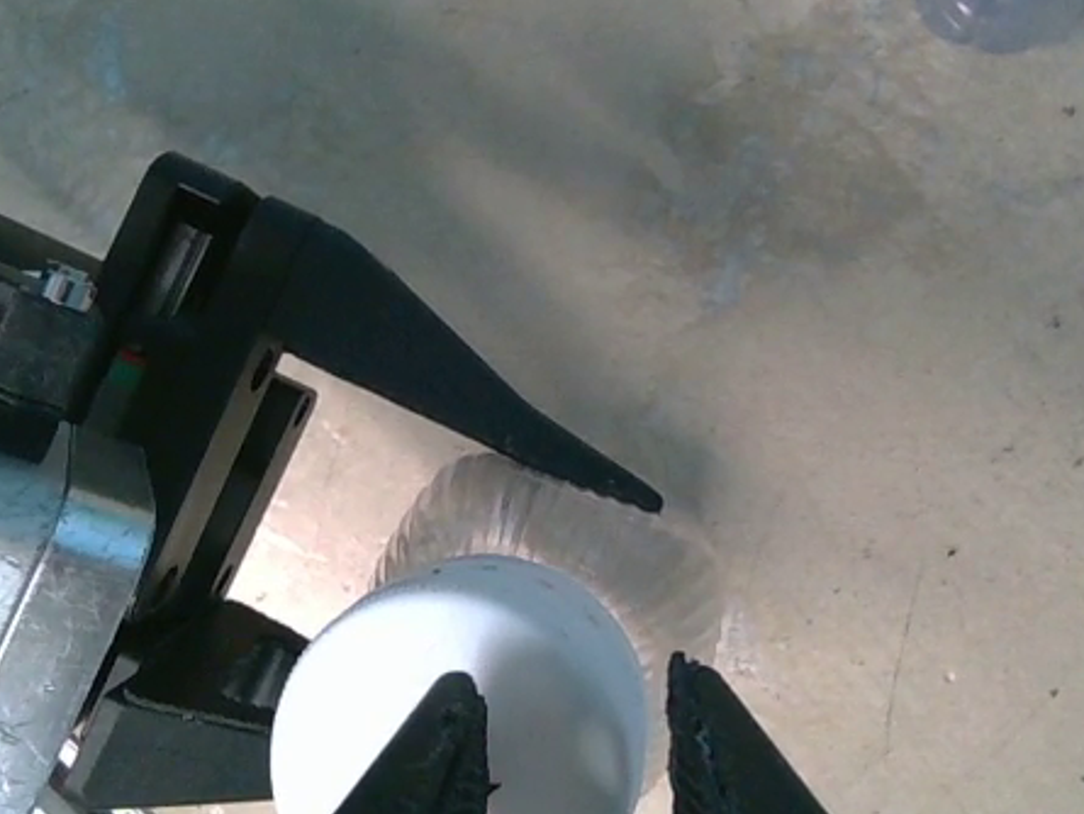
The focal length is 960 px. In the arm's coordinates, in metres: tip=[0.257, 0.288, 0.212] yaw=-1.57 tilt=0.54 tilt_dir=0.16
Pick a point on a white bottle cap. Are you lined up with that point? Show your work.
White bottle cap: at (551, 666)
Where the gripper would land: (580, 719)
Offset right in the image ≈ -0.003 m
Offset up in the image ≈ 0.006 m
Image right, in the arm's axes = (cos(yaw), sin(yaw)) = (cos(-1.57), sin(-1.57)) = (0.001, -1.000)
Image up, in the arm's axes = (-sin(yaw), cos(yaw)) = (1.000, 0.001)
Move = offset right × image right + offset up × image up = -0.003 × (0.001, -1.000) + 0.006 × (1.000, 0.001) = (0.006, 0.003) m
Goal = tip + move = (0.257, 0.288) + (0.006, 0.003) = (0.263, 0.291) m
Length of the move = √(0.006² + 0.003²) = 0.007 m
Lined up (within 0.02 m)? 0.007 < 0.02, so yes
